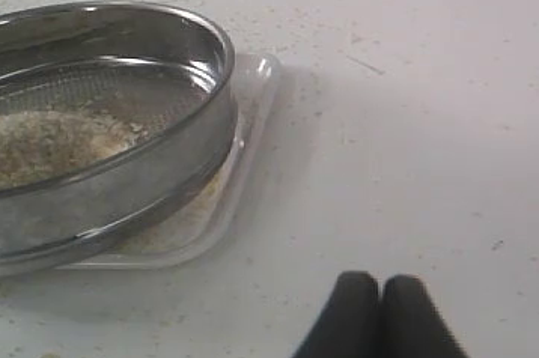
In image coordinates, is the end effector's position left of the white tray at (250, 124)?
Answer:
No.
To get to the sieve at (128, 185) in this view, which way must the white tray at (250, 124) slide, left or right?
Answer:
left
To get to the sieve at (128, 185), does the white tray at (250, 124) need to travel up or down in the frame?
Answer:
down
